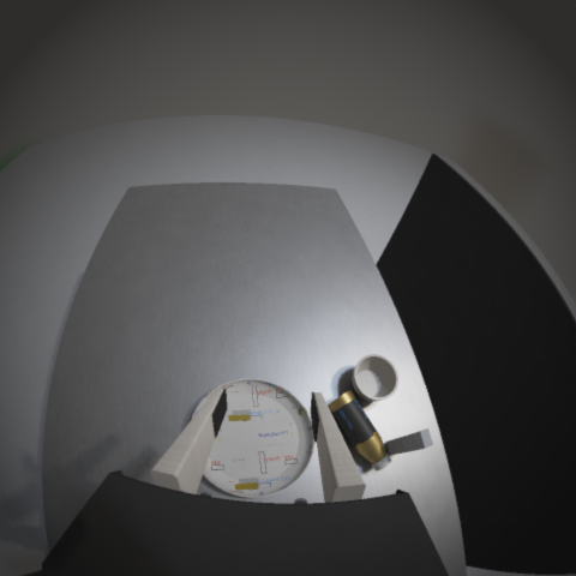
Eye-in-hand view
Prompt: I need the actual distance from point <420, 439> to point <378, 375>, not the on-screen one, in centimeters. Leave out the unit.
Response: 15.6

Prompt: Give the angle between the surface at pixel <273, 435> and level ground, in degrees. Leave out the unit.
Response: 0

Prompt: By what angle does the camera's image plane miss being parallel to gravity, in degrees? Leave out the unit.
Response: 50

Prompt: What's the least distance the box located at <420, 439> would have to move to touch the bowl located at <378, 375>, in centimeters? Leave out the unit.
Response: 6.8

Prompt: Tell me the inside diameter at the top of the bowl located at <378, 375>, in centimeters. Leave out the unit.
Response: 7.3

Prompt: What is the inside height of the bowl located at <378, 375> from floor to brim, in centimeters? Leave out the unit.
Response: 3.5

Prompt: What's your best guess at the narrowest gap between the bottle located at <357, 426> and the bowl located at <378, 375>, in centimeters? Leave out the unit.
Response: 0.9

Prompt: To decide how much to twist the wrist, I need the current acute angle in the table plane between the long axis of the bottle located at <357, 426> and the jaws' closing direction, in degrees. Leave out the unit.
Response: 60

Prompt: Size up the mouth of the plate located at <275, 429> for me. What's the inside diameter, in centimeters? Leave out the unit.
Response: 17.6

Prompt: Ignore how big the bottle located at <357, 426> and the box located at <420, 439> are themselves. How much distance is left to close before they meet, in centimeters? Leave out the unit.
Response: 1.4

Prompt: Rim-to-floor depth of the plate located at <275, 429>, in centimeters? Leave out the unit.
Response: 1.8

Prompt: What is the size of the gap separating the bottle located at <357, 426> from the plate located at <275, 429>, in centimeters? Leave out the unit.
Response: 3.6

